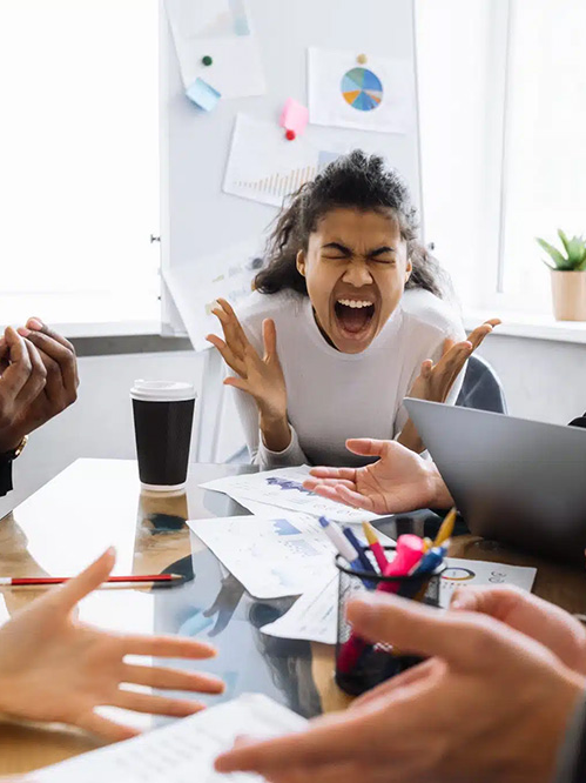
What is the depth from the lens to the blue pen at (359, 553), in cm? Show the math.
Edge pixels: (348, 527), (367, 572)
Actual size parallel to the image plane ≈ 4.0 cm
Apparent size = √((367 - 348)² + (572 - 527)²) = 49 px
Focal length ≈ 920 px
Depth = focal length × actual size / apparent size = 920 × 4.0 / 49 = 75.1 cm
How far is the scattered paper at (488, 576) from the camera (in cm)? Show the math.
Edge pixels: (440, 582), (532, 590)
Actual size parallel to the image plane ≈ 10.2 cm
Apparent size = √((532 - 440)² + (590 - 582)²) = 92 px
Depth = focal length × actual size / apparent size = 920 × 10.2 / 92 = 102.0 cm
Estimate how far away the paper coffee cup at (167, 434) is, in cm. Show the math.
Edge pixels: (164, 381), (158, 489)
Actual size parallel to the image plane ≈ 16.0 cm
Apparent size = √((164 - 158)² + (489 - 381)²) = 108 px
Depth = focal length × actual size / apparent size = 920 × 16.0 / 108 = 136.3 cm
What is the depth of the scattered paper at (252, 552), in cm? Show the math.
Edge pixels: (187, 522), (335, 574)
Actual size parallel to the image plane ≈ 18.5 cm
Apparent size = √((335 - 187)² + (574 - 522)²) = 157 px
Depth = focal length × actual size / apparent size = 920 × 18.5 / 157 = 108.4 cm
